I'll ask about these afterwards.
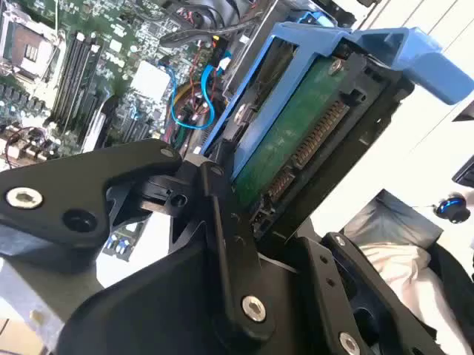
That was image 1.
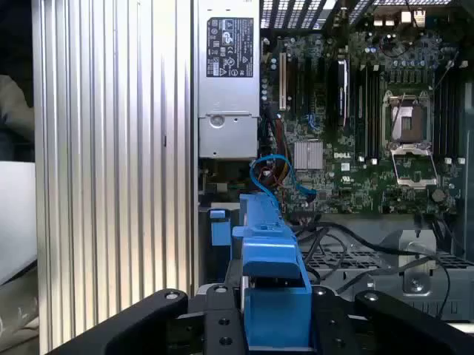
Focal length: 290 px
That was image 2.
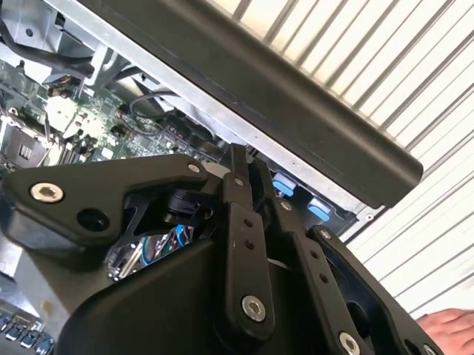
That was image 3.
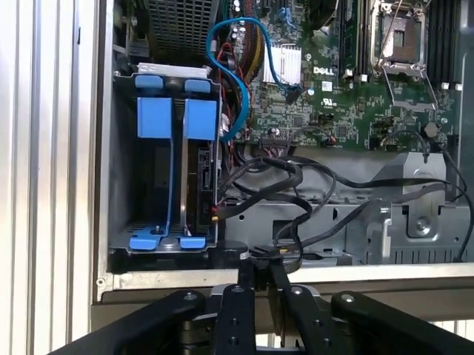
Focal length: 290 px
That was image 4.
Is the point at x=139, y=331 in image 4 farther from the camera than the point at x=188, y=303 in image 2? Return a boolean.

False

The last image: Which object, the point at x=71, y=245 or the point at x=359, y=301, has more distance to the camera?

The point at x=71, y=245.

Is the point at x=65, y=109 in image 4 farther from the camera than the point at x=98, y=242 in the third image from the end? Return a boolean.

False

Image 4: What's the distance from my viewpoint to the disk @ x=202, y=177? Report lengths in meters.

0.201 m.

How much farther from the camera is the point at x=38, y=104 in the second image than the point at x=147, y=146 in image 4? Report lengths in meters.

0.147 m.

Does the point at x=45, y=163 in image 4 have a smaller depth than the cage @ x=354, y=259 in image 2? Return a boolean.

True

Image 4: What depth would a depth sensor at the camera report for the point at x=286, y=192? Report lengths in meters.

0.348 m.

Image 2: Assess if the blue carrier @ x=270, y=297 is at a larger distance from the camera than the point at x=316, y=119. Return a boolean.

False

